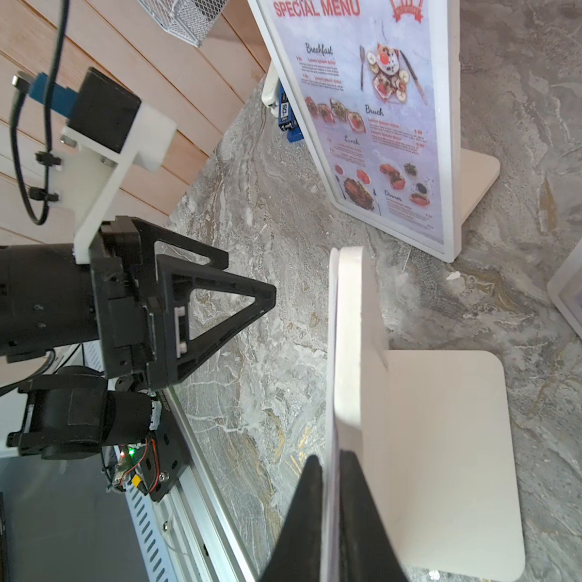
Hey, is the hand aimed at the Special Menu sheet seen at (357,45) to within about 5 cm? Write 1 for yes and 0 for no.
0
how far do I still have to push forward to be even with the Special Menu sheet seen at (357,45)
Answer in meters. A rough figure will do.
0.18
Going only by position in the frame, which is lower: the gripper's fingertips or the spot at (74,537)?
the spot at (74,537)
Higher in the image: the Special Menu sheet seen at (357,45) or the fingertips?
the Special Menu sheet seen at (357,45)
